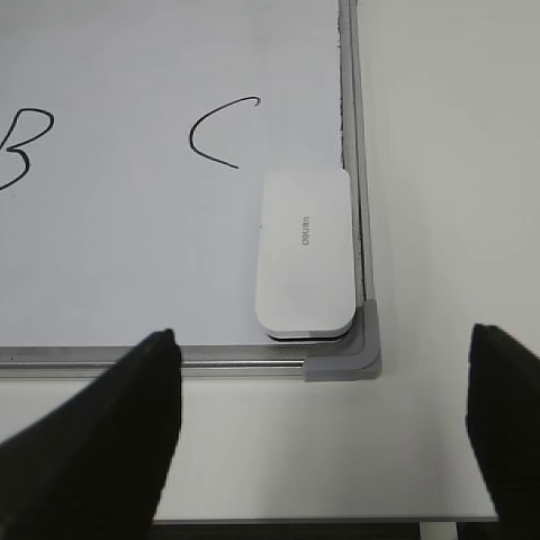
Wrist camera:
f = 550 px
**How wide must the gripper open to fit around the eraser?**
Roughly 6.0 cm

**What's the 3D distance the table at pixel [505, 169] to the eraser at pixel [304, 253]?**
Roughly 18.5 cm

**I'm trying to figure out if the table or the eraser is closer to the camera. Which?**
The eraser

